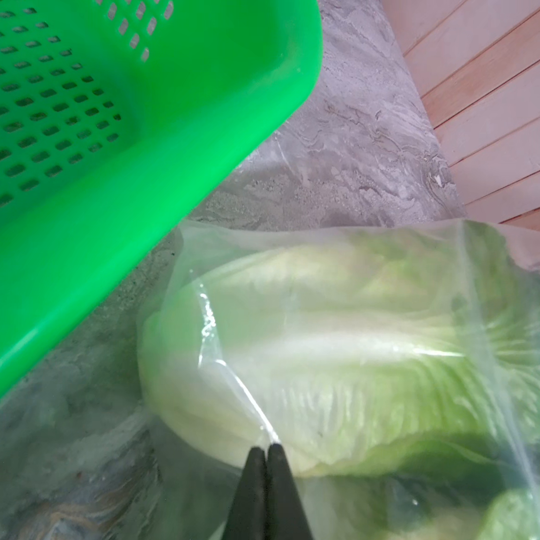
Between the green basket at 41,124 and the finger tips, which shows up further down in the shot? the finger tips
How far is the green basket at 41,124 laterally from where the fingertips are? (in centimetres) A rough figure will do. 10 cm to the left
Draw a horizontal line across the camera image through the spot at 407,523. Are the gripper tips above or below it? above
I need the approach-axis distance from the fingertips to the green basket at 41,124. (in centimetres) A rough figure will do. 9 cm
